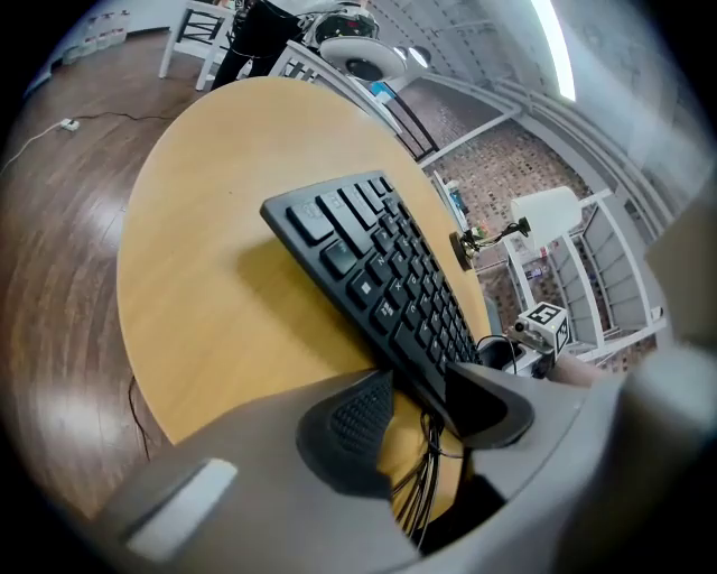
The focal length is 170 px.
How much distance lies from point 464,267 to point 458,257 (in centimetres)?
4.1

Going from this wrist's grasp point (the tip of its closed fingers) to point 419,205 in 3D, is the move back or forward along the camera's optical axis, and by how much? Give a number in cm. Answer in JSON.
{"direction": "forward", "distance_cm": 22.7}

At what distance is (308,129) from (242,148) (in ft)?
0.353

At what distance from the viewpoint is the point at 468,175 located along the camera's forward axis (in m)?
1.952

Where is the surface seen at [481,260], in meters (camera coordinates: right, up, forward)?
(1.337, 0.266, 1.660)

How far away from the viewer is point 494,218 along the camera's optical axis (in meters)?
1.639

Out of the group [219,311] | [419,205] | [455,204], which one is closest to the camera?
[219,311]

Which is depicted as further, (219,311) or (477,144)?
(477,144)

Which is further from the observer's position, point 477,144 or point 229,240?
point 477,144

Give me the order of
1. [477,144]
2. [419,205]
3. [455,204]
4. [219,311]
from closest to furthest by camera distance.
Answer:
[219,311], [419,205], [455,204], [477,144]

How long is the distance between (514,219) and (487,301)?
1.320 m

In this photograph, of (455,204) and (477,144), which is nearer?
(455,204)

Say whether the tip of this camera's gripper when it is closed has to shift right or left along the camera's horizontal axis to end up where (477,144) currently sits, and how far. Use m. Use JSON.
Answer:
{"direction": "right", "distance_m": 1.811}

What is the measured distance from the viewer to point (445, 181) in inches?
87.53

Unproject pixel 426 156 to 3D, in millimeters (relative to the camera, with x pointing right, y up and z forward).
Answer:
(1145, 2269, 2476)

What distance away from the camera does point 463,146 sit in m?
2.061

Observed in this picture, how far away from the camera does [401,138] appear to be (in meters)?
2.252

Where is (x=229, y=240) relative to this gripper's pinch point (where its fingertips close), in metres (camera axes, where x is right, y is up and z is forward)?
(-0.074, 0.075, -0.039)

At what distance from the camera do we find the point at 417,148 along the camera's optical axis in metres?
2.404

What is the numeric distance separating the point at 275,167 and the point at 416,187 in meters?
0.379

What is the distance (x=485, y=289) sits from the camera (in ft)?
5.193

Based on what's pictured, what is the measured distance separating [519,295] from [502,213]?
0.983 m

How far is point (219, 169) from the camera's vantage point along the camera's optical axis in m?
0.073

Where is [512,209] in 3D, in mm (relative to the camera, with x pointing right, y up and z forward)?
(1745, 872, 1478)

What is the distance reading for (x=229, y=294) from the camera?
6.6cm

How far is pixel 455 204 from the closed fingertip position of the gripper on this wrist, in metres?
1.674

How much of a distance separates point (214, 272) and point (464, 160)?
125.31 inches
